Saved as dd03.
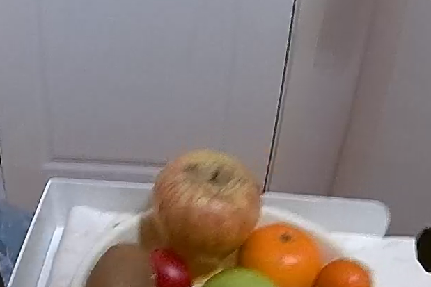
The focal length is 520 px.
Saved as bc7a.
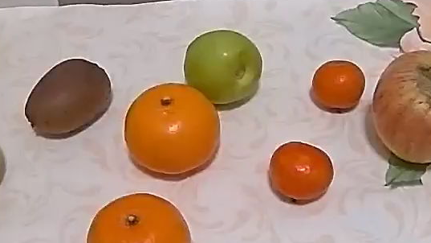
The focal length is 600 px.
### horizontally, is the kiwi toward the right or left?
Left

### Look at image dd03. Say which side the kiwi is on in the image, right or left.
Left

